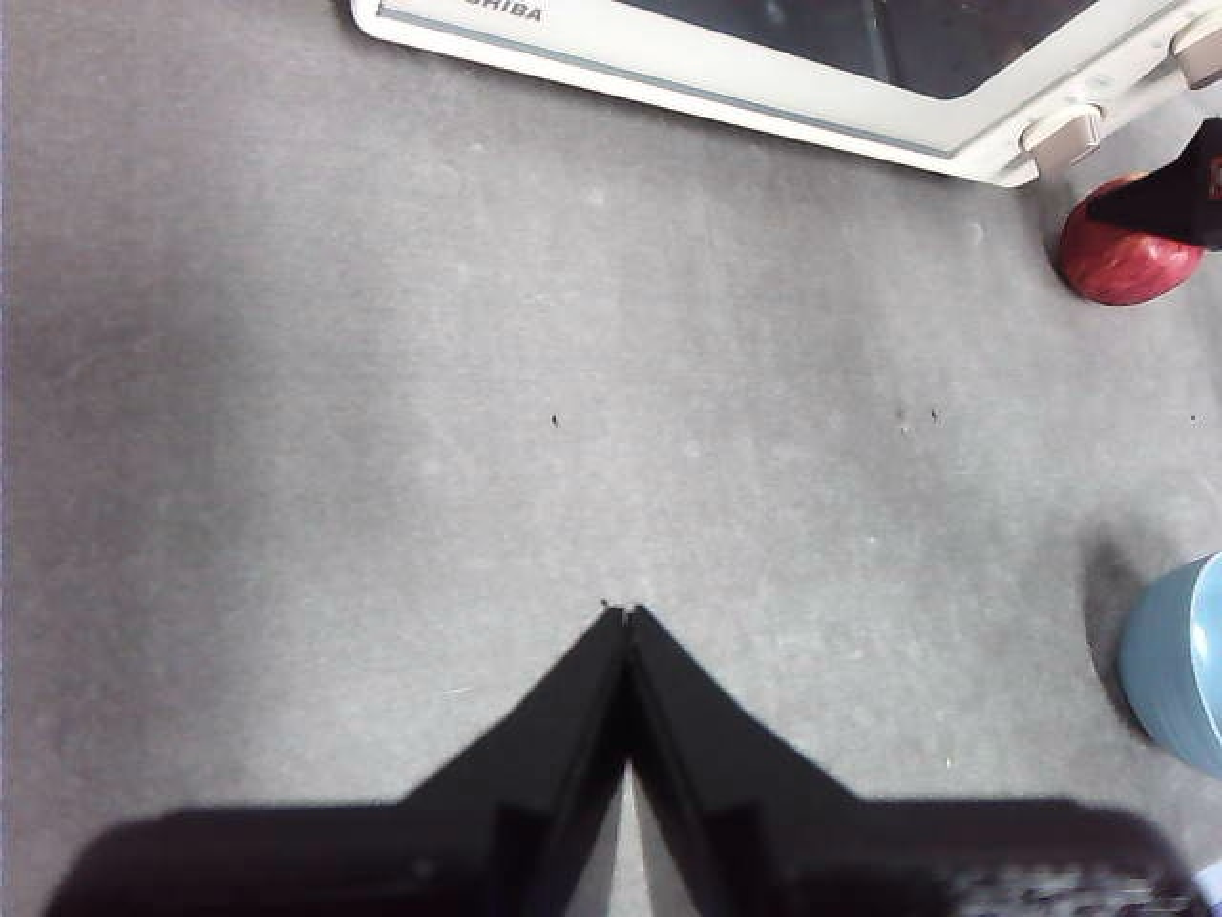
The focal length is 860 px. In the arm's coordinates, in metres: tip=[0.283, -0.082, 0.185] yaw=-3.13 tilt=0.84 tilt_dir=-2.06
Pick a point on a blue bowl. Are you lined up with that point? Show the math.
Blue bowl: pixel (1173, 629)
Going straight down, the gripper lands at: (370, 713)
Error right in the picture ≈ 0.375 m
Error up in the picture ≈ 0.047 m
Picture right, in the arm's axes = (cos(yaw), sin(yaw)) = (cos(-3.13), sin(-3.13)) = (-1.000, -0.012)
Picture up, in the arm's axes = (-sin(yaw), cos(yaw)) = (0.012, -1.000)
Move = error right · picture right + error up · picture up = 0.375 · (-1.000, -0.012) + 0.047 · (0.012, -1.000) = (-0.374, -0.052) m
Target = tip + move = (0.283, -0.082) + (-0.374, -0.052) = (-0.091, -0.134) m
Length of the move = √((-0.374)² + (-0.052)²) = 0.378 m
Lined up (within 0.02 m)? 0.378 ≥ 0.02, so no
